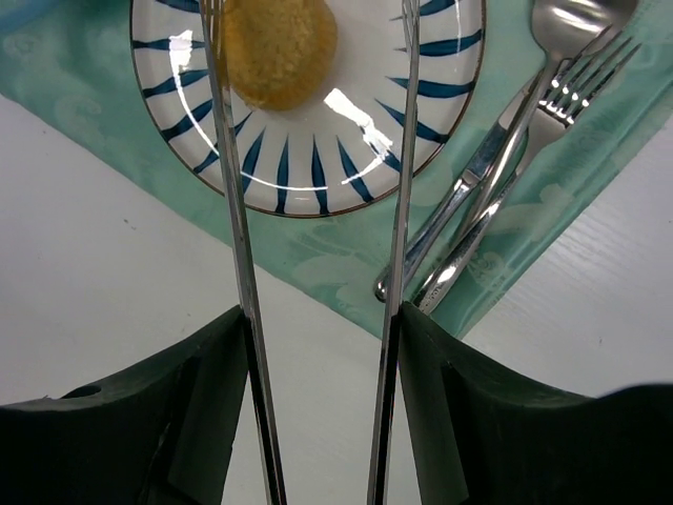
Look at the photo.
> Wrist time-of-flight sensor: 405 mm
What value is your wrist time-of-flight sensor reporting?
405 mm
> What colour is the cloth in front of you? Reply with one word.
Green
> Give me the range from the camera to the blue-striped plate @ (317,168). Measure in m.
~0.257 m
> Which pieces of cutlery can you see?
A spoon, a fork and a knife.
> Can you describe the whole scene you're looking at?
I'm looking down at a pale tabletop partly covered by a patterned cloth. A round plate with painted stripes holds a rounded yellowish-brown item, and some metal cutlery lies beside it. My two gripper fingers reach into the view from the bottom edge.
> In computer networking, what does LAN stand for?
Local area network
